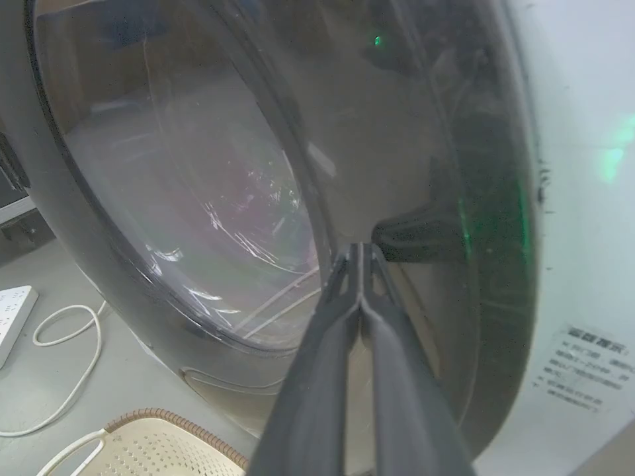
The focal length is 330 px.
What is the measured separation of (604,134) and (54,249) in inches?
51.71

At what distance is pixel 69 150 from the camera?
328 mm

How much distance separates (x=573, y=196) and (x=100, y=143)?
382mm

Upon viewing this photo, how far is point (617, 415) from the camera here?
0.127 metres

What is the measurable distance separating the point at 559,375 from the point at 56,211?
45.8 cm

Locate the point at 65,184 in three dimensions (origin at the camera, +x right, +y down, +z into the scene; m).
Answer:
(-0.250, -0.054, 0.342)

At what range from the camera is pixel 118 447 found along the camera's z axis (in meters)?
0.457

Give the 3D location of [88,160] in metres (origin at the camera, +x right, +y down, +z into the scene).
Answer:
(-0.225, -0.076, 0.337)

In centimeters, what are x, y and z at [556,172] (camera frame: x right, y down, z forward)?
(7.9, -2.2, 9.9)

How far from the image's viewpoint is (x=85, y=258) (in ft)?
1.264

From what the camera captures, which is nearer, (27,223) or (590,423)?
(590,423)

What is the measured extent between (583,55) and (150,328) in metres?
0.422

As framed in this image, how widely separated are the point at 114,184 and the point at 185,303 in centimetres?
14.3

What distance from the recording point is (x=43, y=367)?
70.9cm

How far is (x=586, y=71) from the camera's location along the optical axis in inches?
3.20

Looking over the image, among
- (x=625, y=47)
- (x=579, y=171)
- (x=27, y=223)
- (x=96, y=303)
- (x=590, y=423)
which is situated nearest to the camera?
(x=625, y=47)

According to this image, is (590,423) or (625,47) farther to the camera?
(590,423)

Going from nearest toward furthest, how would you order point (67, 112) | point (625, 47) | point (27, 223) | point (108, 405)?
1. point (625, 47)
2. point (67, 112)
3. point (108, 405)
4. point (27, 223)

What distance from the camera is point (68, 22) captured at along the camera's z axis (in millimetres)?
247

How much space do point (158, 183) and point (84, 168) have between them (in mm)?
69

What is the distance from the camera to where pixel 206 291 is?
0.359 meters

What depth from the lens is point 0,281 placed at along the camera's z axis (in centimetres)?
94.7

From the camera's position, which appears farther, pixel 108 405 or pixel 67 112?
pixel 108 405
